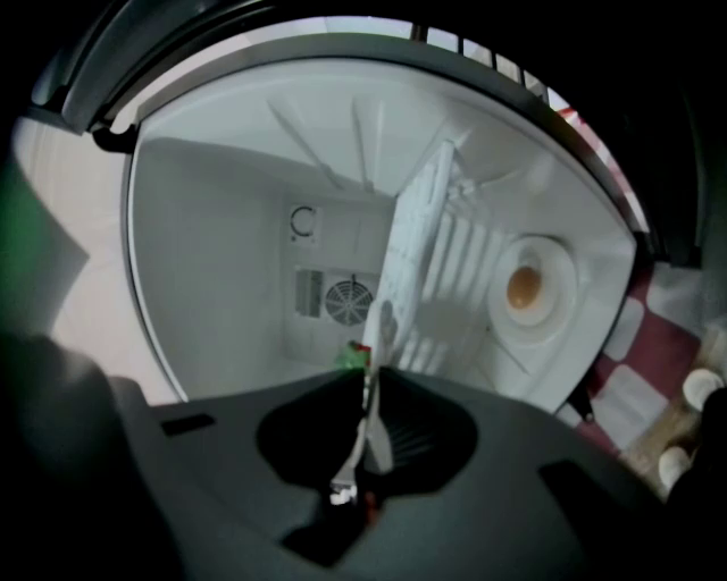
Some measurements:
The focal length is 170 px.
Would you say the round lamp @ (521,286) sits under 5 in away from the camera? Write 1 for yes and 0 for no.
0
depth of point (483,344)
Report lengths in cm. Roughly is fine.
About 26 cm.
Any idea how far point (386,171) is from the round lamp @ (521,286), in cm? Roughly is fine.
Straight line: 21 cm.
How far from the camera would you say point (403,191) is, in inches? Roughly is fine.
Maybe 7 in.
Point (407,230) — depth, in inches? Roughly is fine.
I'd say 5 in.
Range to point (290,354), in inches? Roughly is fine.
Close to 13 in.
